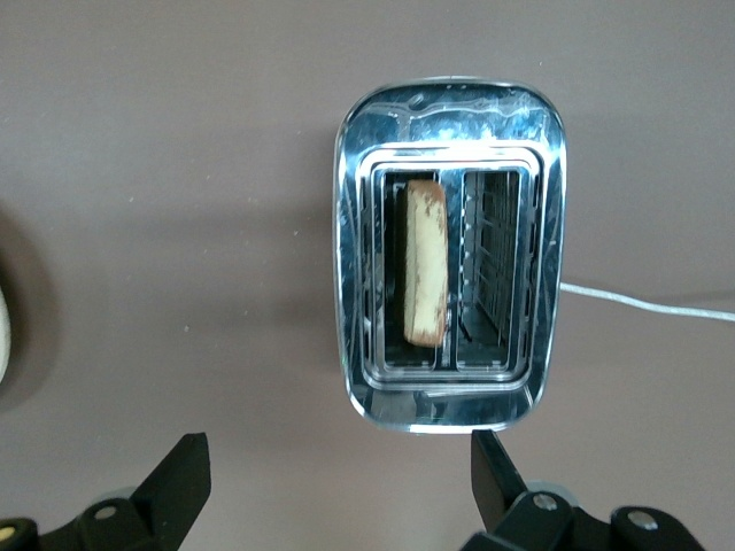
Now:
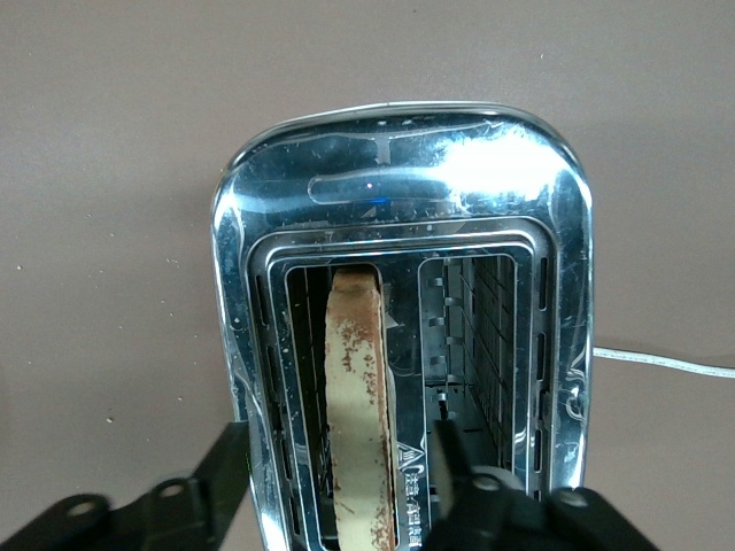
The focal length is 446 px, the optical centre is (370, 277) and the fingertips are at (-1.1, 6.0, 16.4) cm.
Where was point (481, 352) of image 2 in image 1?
[488, 261]
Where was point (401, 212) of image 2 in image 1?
[456, 139]
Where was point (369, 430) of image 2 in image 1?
[438, 248]
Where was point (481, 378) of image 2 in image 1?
[486, 285]
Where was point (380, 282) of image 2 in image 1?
[439, 183]
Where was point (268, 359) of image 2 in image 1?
[363, 232]
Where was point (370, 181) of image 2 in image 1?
[439, 119]
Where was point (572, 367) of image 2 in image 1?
[551, 245]
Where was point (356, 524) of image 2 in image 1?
[427, 304]
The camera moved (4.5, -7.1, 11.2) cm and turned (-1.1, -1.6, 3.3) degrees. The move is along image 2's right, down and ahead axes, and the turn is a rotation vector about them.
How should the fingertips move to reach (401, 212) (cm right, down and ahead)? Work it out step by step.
Same point in image 1: (456, 139)
Lens distortion: small
Corrected for the turn = (456, 139) rotated by (1.1, 1.6, -3.3) degrees = (461, 124)
Parallax in y = 124 - 212 = -88 px
Pixels from centre = 124 - 277 = -153 px
Depth = (focal length * move down - pixels from centre * move ahead) / parallax = (446 * (-7.1) - (-153) * 11.2) / (-88) = (-3166.6 - (-1713.6)) / (-88) = -1453 / (-88) = 16.5 cm
Right of the camera = (x - centre x) * depth / focal length = (401 - 370) * 16.5 / 446 = 1.1 cm
Down from the camera = (y - centre y) * depth / focal length = (212 - 277) * 16.5 / 446 = -2.4 cm
From the fingertips = (right, down, depth) - fingertips = (1.1, -2.4, 16.5) - (-1.1, 6.0, 16.4) = (2.2, -8.4, 0.1) cm
Between the fingers? no
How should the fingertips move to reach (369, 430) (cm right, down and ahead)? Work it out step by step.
Same point in image 1: (438, 248)
Lens distortion: small
Corrected for the turn = (438, 248) rotated by (1.1, 1.6, -3.3) degrees = (449, 235)
Parallax in y = 235 - 430 = -195 px
Pixels from centre = 235 - 277 = -42 px
Depth = (focal length * move down - pixels from centre * move ahead) / parallax = (446 * (-7.1) - (-42) * 11.2) / (-195) = (-3166.6 - (-470.4)) / (-195) = -2696.2 / (-195) = 13.8 cm
Right of the camera = (x - centre x) * depth / focal length = (369 - 370) * 13.8 / 446 = 0.0 cm
Down from the camera = (y - centre y) * depth / focal length = (430 - 277) * 13.8 / 446 = 4.7 cm
From the fingertips = (right, down, depth) - fingertips = (0.0, 4.7, 13.8) - (-1.1, 6.0, 16.4) = (1.1, -1.3, -2.6) cm
Between the fingers? maybe
